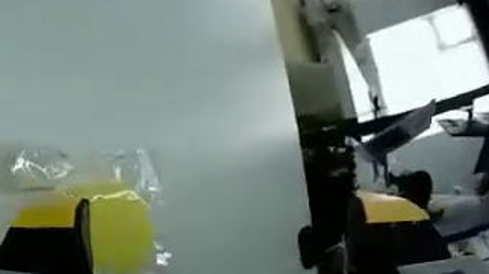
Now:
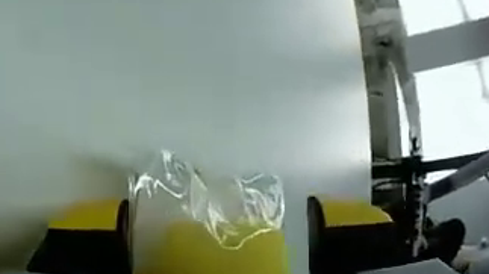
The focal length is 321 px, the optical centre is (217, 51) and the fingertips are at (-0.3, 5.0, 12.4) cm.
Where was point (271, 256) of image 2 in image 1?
[135, 210]
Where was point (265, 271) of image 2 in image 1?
[130, 220]
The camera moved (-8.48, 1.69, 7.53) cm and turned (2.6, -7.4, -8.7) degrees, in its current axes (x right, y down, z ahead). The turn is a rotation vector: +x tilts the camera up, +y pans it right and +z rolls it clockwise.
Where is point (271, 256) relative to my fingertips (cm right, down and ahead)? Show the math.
Match in image 1: (135, 210)
Lens distortion: too large to triangulate
Depth ~ 13.9 cm
Right of the camera ~ 2.8 cm
Down from the camera ~ 10.5 cm
Offset = (right, down, depth) - fingertips = (2.8, 10.5, 13.9) - (-0.3, 5.0, 12.4) = (3.1, 5.5, 1.5) cm
Would closing now pinch that exact spot? no
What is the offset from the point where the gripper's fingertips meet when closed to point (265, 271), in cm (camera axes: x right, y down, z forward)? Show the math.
Match in image 1: (130, 220)
Lens distortion: too large to triangulate
Depth ~ 13.2 cm
Right of the camera ~ 2.4 cm
Down from the camera ~ 11.0 cm
Offset = (right, down, depth) - fingertips = (2.4, 11.0, 13.2) - (-0.3, 5.0, 12.4) = (2.7, 6.0, 0.8) cm
Would closing now pinch that exact spot? no
